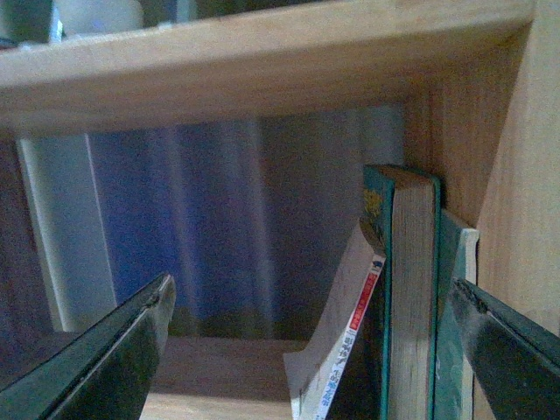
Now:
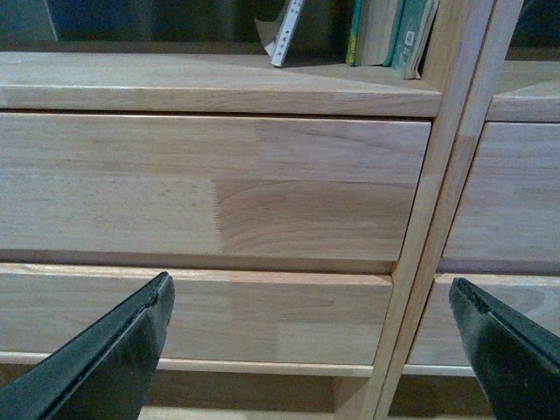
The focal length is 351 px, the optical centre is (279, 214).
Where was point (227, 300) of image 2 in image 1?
out of view
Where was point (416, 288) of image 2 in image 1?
out of view
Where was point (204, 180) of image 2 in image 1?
out of view
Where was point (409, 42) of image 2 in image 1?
out of view
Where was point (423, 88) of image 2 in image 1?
out of view
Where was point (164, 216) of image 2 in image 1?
out of view
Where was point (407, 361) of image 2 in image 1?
out of view
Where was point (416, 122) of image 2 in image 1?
out of view
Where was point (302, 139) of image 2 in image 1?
out of view
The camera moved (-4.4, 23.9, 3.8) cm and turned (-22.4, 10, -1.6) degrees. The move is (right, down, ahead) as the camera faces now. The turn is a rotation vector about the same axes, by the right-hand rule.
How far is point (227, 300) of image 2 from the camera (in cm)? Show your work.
Match in image 1: out of view, so can't triangulate
Depth ≈ 37.2 cm
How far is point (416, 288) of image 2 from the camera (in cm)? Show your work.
Match in image 1: out of view, so can't triangulate
Depth ≈ 35.9 cm
